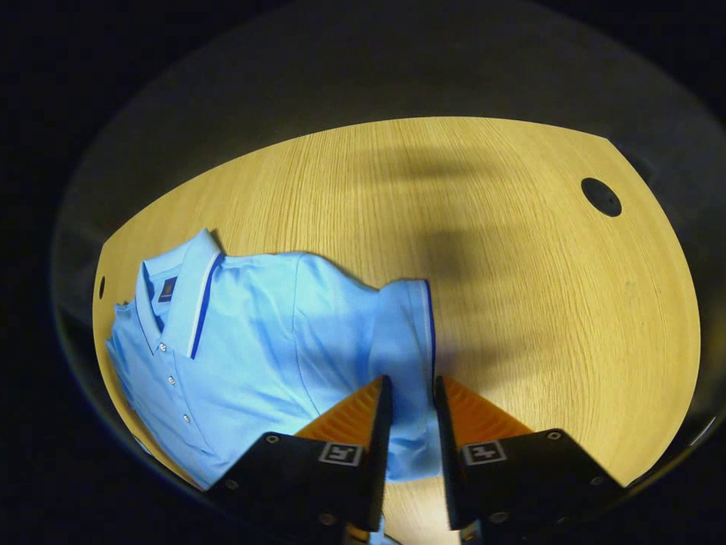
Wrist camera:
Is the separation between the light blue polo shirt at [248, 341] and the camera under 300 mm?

Yes

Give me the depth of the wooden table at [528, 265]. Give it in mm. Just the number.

137

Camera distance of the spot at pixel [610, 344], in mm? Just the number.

99

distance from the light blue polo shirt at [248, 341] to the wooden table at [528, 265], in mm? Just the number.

208

